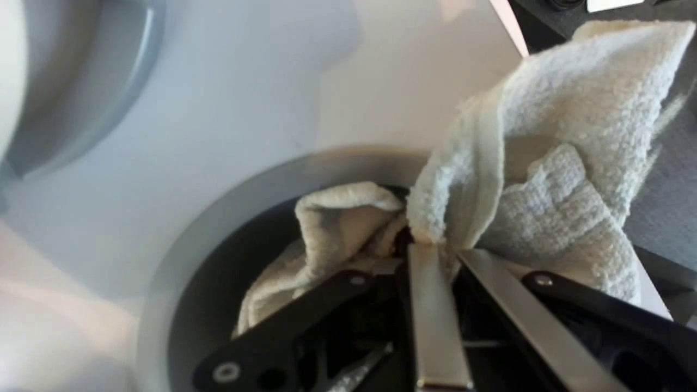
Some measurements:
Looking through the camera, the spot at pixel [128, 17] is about 10.7 cm away.
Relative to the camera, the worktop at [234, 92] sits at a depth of 12.2 cm.
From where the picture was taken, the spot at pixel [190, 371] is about 14.5 cm away.
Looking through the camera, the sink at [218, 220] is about 13.1 cm away.
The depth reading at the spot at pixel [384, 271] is 13.2 cm.
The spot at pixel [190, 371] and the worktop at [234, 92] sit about 10.0 cm from each other.
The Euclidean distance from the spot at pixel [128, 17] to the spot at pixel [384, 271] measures 10.4 cm.
